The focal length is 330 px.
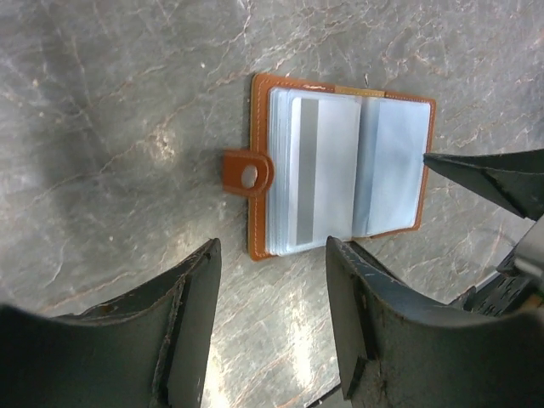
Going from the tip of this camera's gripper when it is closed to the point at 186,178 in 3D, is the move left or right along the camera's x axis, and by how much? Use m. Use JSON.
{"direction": "left", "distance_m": 0.043}

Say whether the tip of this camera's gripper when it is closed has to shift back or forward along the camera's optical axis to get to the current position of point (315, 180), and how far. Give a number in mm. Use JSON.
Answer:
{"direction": "forward", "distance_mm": 50}

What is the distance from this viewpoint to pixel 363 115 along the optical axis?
0.211 metres

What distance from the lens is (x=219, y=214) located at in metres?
0.181

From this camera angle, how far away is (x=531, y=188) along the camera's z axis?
17.1cm

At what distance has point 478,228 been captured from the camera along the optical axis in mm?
367

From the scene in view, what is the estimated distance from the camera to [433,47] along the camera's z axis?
256 millimetres

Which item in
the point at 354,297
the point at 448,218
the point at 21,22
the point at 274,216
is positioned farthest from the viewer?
the point at 448,218

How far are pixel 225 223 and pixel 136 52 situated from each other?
93mm

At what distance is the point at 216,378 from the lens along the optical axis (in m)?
0.204

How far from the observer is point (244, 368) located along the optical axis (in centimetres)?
21.5

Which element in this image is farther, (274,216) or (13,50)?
(274,216)

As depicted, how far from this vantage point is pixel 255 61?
0.572 feet

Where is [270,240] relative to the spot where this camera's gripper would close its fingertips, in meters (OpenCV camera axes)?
(-0.002, 0.001, 0.044)

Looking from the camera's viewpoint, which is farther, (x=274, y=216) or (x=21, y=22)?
(x=274, y=216)

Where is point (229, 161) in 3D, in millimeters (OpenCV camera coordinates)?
(-25, -23, 173)

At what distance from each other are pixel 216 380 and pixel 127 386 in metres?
0.162

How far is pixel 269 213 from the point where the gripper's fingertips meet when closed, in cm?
4.4

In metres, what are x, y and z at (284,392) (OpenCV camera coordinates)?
(0.005, 0.137, 0.242)

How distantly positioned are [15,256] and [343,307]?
130 mm

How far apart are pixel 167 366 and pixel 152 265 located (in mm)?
100

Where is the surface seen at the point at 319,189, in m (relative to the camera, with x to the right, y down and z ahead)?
(0.025, -0.010, 0.202)

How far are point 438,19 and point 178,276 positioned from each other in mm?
270

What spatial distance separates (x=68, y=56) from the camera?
129mm

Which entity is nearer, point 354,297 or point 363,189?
point 354,297

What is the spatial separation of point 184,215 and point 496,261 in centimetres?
41.8

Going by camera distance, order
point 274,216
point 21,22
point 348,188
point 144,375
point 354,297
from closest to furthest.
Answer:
point 144,375, point 354,297, point 21,22, point 274,216, point 348,188
